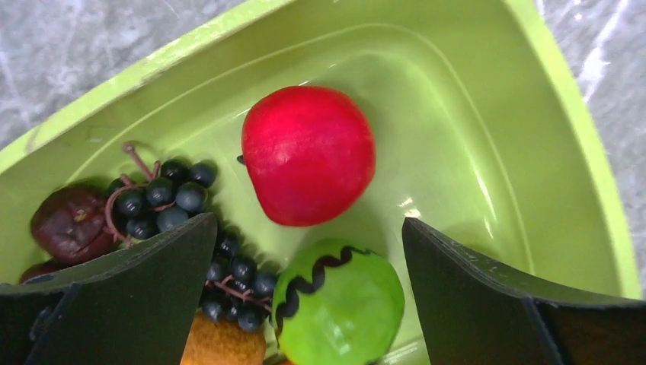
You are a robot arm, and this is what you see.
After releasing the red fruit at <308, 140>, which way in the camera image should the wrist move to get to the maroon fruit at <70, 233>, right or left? left
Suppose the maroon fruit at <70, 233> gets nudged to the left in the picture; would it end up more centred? no
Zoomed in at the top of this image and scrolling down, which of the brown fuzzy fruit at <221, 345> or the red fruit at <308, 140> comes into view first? the red fruit
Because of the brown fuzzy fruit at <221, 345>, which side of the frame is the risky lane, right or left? left
